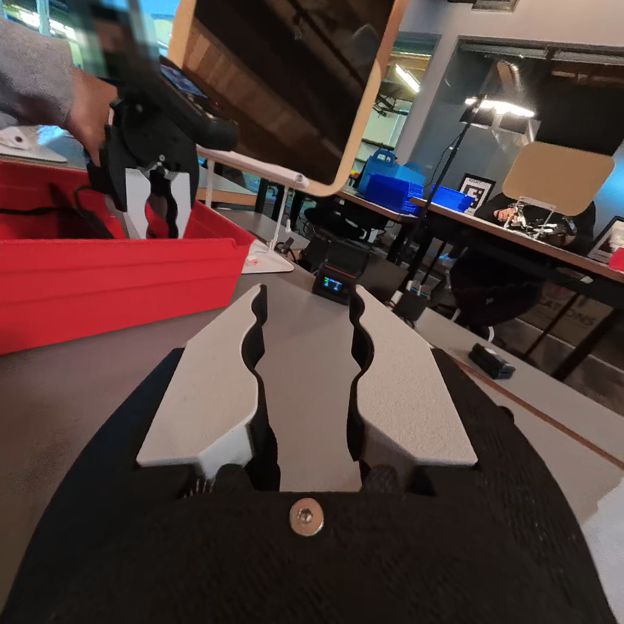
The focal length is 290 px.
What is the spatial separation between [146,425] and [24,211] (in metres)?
0.380

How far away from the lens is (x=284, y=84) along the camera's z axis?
48.0 centimetres

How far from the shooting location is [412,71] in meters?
3.801

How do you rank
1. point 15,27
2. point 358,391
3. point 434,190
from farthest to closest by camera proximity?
1. point 434,190
2. point 15,27
3. point 358,391

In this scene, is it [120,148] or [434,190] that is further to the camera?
[434,190]

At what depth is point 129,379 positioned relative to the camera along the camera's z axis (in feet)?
0.821

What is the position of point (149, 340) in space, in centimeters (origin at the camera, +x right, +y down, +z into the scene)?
(-16.5, 3.0, 29.8)

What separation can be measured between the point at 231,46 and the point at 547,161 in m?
1.420

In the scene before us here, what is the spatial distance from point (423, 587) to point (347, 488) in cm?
20.8

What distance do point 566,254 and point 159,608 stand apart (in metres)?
1.698

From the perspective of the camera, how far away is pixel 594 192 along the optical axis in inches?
47.94

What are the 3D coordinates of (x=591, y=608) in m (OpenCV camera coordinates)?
(0.042, 0.044, 0.044)

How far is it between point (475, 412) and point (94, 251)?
0.891ft

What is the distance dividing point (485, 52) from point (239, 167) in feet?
13.631

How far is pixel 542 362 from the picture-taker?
2499 millimetres

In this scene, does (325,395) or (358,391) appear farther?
(325,395)

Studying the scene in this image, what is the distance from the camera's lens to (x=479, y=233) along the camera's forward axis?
1556mm

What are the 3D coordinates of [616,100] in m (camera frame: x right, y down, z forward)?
(1.069, -0.737, 1.045)

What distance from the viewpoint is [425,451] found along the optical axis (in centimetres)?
6.4

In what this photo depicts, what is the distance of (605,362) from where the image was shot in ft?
9.871

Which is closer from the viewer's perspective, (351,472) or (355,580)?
(355,580)

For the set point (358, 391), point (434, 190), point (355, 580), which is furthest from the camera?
point (434, 190)

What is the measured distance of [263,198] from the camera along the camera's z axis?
2.984 ft
